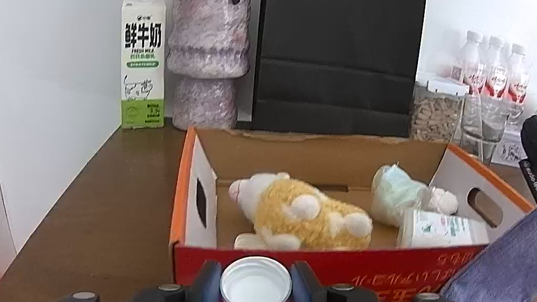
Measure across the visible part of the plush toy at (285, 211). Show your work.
Actual span ≈ 10.4 cm
Edge pixels: (243, 212), (362, 210)
Apparent span = √((362 - 243)² + (212 - 210)²) = 119 px
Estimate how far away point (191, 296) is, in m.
0.102
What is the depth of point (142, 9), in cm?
57.0
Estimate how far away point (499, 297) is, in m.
0.275
